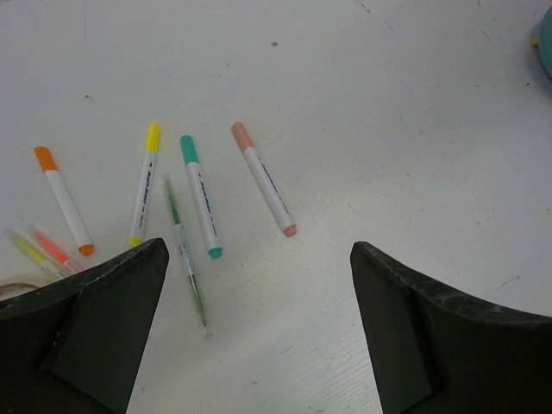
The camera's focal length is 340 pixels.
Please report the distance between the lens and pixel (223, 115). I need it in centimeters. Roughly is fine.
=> 35 cm
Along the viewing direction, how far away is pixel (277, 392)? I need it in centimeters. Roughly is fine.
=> 28 cm
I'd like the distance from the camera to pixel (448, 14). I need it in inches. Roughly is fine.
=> 15 in
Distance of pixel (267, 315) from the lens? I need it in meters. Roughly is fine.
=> 0.30 m
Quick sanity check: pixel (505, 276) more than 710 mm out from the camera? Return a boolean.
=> false
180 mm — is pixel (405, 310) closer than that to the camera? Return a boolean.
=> true
